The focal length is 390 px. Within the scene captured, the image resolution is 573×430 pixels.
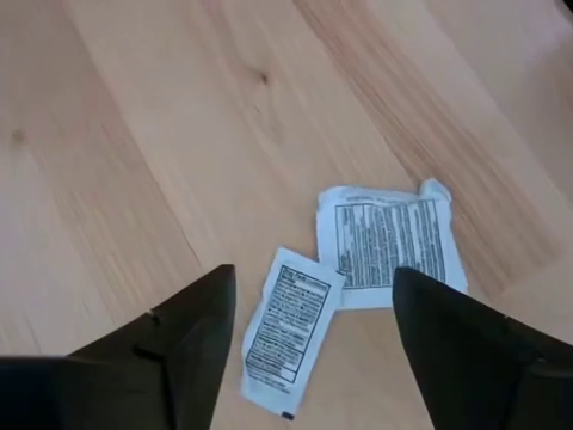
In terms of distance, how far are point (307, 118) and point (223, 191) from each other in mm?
47

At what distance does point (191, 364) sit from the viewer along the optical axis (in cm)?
7.0

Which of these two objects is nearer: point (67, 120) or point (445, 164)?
point (445, 164)

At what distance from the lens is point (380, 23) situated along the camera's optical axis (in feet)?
0.545

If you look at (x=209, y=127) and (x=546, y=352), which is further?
(x=209, y=127)

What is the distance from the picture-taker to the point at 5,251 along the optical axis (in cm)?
17.5

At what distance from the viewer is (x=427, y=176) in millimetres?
155

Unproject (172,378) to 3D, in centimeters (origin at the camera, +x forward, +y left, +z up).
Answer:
(6.1, 1.8, -2.6)

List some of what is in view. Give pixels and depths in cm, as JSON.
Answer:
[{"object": "small printed sachet", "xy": [287, 329], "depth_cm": 15.4}, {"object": "larger sachet", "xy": [390, 243], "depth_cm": 15.3}]

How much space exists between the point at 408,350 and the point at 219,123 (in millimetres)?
120

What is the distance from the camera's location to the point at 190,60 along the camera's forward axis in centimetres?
17.5

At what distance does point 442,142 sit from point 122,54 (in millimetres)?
149

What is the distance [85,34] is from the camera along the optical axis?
0.184 m

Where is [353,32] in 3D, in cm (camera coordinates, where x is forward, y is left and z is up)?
(16.7, -2.9, 7.8)

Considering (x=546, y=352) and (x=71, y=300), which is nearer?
(x=546, y=352)

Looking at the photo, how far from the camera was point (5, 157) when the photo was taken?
181 mm

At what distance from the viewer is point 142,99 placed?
0.175m

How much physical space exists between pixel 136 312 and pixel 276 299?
6.1 cm
